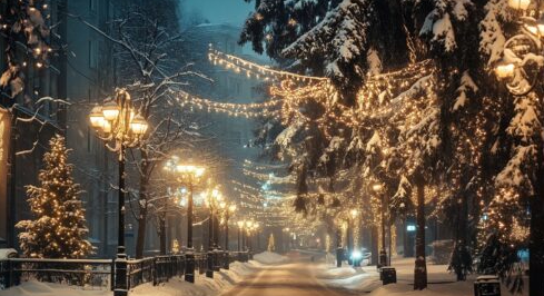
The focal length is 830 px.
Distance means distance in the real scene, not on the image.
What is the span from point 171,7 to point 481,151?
53.1m

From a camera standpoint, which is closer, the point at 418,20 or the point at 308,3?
the point at 418,20

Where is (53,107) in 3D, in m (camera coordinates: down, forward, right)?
(-2.46, 50.74, -13.19)

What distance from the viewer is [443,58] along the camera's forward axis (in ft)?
63.2

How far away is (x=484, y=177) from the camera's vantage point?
72.5ft

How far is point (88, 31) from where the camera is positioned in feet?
200

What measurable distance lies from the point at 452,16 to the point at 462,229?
482 inches

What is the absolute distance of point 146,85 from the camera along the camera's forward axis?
41419 mm

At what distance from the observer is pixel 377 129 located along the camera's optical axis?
3021 cm

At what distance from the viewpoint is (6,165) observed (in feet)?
128

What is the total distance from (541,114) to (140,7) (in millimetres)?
33673

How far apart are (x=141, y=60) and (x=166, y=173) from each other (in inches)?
554

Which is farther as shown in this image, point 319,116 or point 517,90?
point 319,116

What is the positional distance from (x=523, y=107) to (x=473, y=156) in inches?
161

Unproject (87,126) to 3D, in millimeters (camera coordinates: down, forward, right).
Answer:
(-1551, 59947, -13216)

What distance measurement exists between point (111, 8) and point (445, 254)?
32.2 m

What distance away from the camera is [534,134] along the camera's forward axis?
1925 cm

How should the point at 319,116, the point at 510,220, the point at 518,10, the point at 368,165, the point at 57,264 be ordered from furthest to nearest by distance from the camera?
1. the point at 319,116
2. the point at 368,165
3. the point at 57,264
4. the point at 510,220
5. the point at 518,10

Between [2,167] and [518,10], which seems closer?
[518,10]

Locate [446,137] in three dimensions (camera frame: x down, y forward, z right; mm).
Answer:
(-262, 20550, 4323)

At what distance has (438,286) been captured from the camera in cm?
3253

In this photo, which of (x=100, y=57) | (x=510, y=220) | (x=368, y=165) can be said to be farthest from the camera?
(x=100, y=57)

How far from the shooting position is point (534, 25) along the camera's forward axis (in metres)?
16.3
